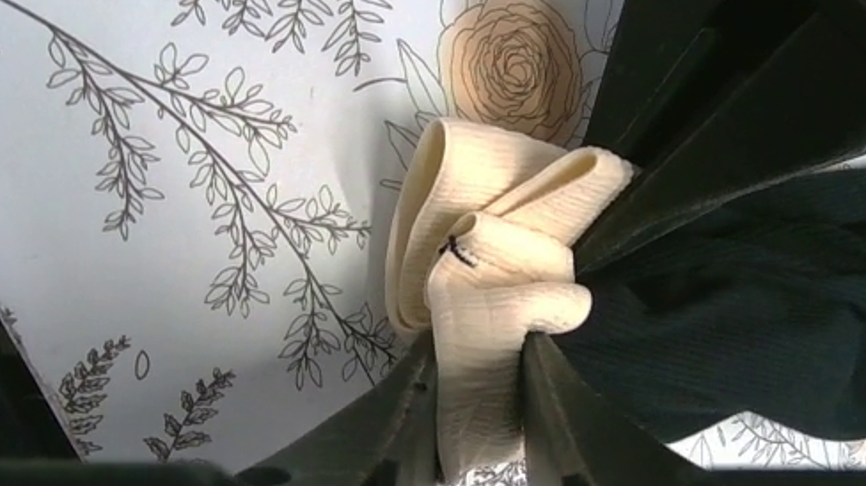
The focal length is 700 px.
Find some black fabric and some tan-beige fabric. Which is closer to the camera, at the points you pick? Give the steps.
Black fabric: at (817, 305), depth ≈ 20.3 cm
Tan-beige fabric: at (497, 203), depth ≈ 14.5 cm
Depths: 14.5 < 20.3
Closer: tan-beige fabric
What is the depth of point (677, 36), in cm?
13.0
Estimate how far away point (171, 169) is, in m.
0.126
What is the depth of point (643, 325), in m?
0.176
